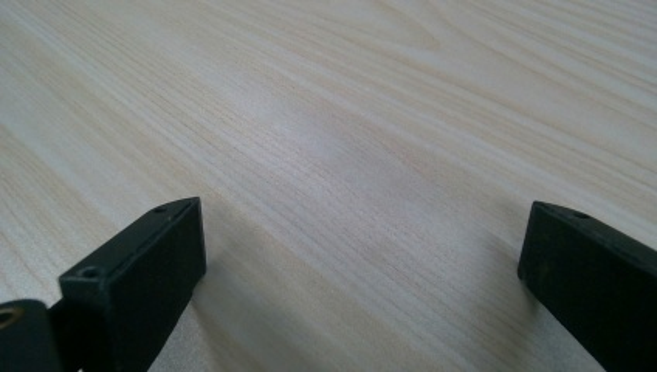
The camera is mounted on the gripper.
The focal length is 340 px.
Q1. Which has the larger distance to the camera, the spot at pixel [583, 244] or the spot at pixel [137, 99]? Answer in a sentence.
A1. The spot at pixel [137, 99] is more distant.

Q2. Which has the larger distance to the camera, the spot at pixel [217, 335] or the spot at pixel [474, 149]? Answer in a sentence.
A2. The spot at pixel [474, 149] is more distant.

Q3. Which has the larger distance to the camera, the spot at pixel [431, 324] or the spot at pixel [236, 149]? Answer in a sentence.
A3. The spot at pixel [236, 149] is more distant.

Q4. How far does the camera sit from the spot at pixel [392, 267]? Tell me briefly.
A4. Close to 0.099 meters.

